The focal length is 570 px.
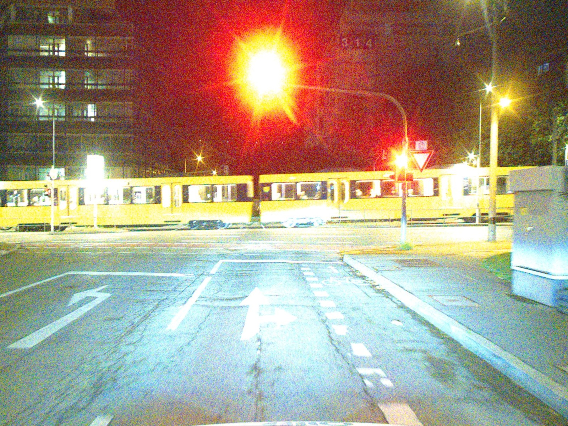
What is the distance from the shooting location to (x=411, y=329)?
725 cm

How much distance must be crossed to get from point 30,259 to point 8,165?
61.6m

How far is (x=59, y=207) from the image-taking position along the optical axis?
136 feet

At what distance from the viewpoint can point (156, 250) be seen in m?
19.0

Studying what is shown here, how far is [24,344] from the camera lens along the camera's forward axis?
599 centimetres

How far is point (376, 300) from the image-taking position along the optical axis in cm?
934

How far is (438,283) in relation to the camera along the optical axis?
10.3 metres

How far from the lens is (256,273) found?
41.7 feet

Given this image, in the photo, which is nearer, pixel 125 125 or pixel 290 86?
pixel 290 86

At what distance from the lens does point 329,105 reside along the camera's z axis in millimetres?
79584

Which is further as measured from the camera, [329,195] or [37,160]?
[37,160]

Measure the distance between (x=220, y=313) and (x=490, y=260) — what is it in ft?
25.2

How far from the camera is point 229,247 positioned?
20823mm

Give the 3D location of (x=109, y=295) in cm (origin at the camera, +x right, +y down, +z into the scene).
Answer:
(-283, 128, 930)

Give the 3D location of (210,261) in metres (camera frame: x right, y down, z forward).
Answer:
(-1.96, 1.24, 15.31)

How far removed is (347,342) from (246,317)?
170 cm

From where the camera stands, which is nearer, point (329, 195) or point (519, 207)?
point (519, 207)

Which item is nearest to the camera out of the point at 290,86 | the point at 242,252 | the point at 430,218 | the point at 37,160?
the point at 242,252

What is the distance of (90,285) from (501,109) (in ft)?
58.8

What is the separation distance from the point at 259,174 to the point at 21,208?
16.7 meters

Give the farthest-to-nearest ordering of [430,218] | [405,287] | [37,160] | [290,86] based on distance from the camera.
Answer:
[37,160] → [430,218] → [290,86] → [405,287]

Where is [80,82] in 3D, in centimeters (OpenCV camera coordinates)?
(-2533, -1549, 7083)

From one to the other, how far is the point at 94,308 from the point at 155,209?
102 ft
